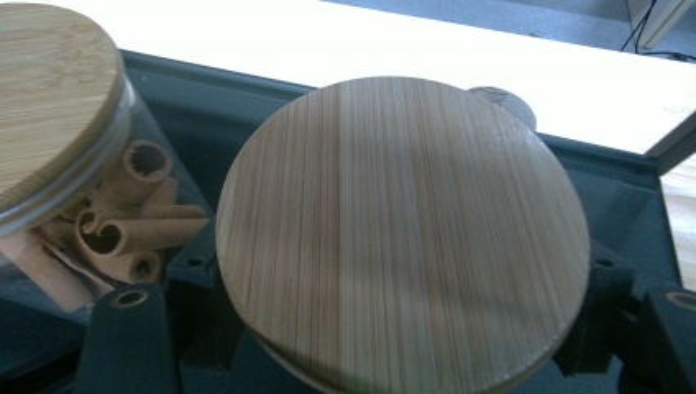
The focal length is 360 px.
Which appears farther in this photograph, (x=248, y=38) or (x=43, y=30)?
(x=248, y=38)

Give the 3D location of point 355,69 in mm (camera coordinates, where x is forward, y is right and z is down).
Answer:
(231, 5, -82)

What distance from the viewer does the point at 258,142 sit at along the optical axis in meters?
0.068

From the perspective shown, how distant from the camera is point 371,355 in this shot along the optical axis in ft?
0.162

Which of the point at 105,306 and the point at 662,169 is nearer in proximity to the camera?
the point at 105,306

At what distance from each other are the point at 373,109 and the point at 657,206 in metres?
0.170

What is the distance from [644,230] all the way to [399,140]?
15.6 centimetres

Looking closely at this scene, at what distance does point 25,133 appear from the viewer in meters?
0.072

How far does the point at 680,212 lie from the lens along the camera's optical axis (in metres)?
0.178

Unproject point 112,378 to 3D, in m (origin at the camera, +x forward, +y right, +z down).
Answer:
(0.051, -0.034, 0.026)

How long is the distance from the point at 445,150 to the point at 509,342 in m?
0.034

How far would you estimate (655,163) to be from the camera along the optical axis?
0.554ft

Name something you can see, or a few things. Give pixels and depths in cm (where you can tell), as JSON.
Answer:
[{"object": "wood-lidded jar", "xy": [402, 229], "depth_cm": 5.8}, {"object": "cinnamon jar", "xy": [91, 204]}]

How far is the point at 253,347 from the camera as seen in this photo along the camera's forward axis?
13.0cm

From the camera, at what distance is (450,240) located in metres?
0.057

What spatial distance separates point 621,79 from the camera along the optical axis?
0.228 metres

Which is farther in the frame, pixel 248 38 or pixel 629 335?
pixel 248 38

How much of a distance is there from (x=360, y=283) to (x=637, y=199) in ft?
0.578
